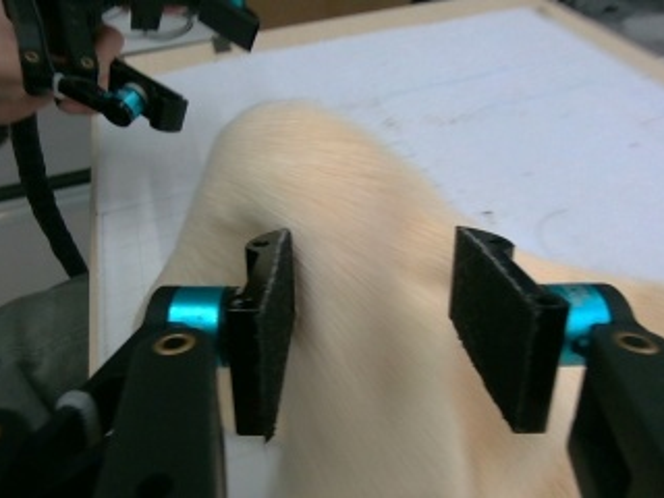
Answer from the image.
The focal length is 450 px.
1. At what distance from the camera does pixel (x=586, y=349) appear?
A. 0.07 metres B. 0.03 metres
A.
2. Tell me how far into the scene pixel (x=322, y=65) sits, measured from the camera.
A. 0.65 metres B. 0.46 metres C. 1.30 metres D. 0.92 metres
B.
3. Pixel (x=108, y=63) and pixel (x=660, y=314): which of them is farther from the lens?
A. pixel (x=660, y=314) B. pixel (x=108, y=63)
B.
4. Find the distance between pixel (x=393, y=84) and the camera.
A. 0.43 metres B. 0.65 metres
A.
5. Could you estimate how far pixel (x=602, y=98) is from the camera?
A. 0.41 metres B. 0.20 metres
A.
